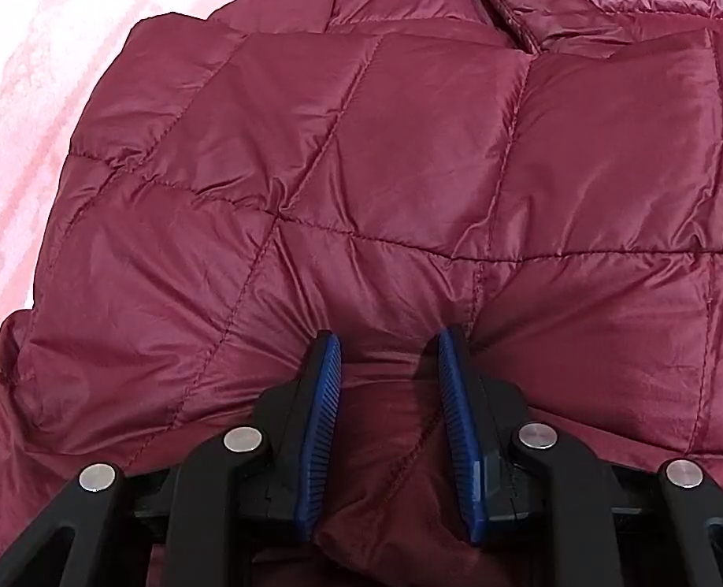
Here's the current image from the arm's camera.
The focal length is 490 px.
Query: What's the z-distance of the surface at 703,294 from the camera (centimetres)? Number only.
Result: 9.1
Query: dist the surface at 293,199 to the surface at 4,414 (centimetres)? Number only.
Result: 11.3
Query: Can you tell me whether the surface at 503,430 or the surface at 632,109 is closer to the camera?
Result: surface at 503,430
Query: distance from camera to the surface at 613,383 (centimetres)? Number only.
Result: 9.5
Query: The surface at 293,199: more than 5 centimetres from the lens or not?
Result: yes
Query: Distance to the surface at 4,414 exceeds distance to the surface at 117,541 by how much (centimetres)? Number only.
Result: 5.4
Query: What's the length of the vector from the surface at 503,430 to the surface at 703,294 (centimetres)? Number only.
Result: 5.7
